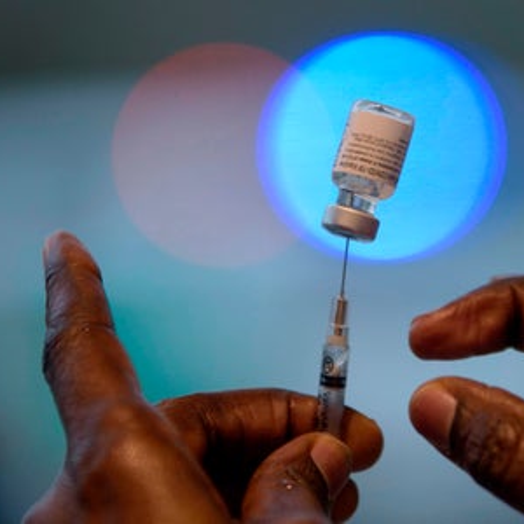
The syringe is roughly 6 mm across.
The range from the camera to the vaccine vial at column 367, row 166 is 259 mm.
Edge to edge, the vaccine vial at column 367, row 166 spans 17 mm.
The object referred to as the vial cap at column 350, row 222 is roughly 14 mm long.
